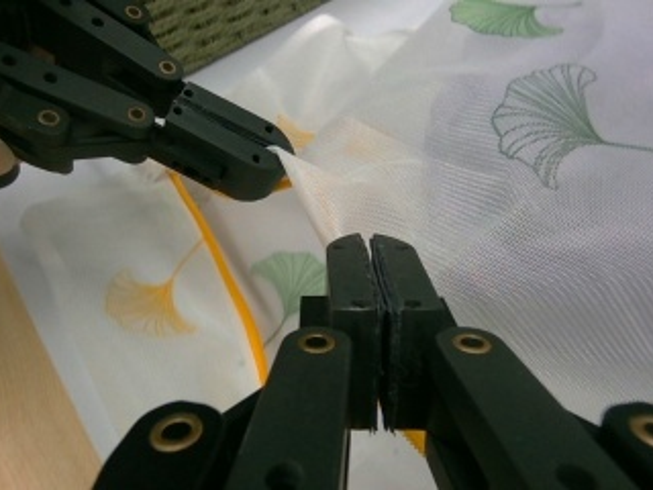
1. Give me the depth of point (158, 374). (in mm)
Roughly 187 mm
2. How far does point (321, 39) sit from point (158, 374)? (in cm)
Roughly 22.7 cm
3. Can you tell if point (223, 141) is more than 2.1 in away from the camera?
Yes
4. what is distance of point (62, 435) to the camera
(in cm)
Roughly 19.8 cm
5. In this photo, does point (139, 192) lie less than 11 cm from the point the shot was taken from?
No
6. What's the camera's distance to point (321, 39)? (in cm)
Roughly 29.1 cm
